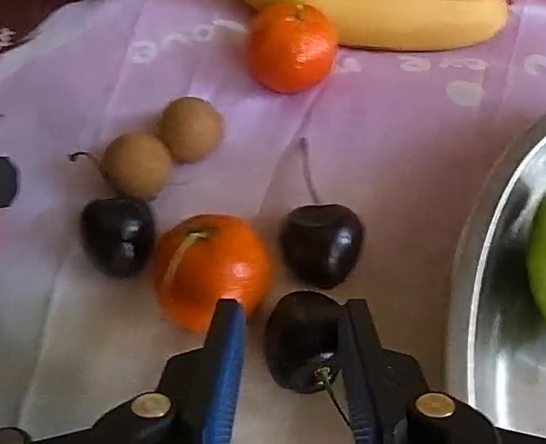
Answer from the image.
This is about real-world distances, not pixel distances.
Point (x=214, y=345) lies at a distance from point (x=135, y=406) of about 2.5 cm.
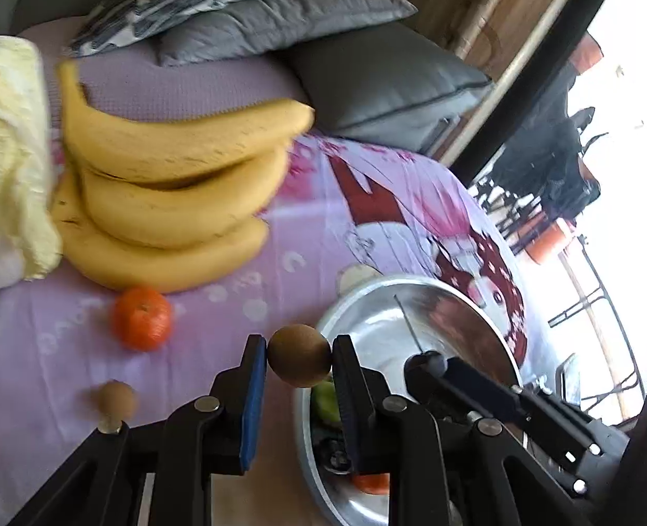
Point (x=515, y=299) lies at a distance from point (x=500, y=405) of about 28.5 cm.
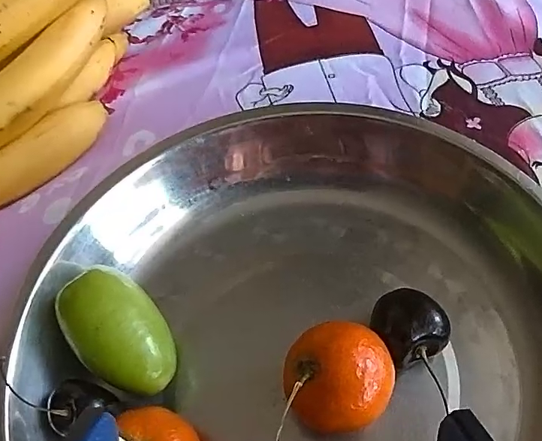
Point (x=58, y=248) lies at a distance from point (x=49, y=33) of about 14.2 cm.
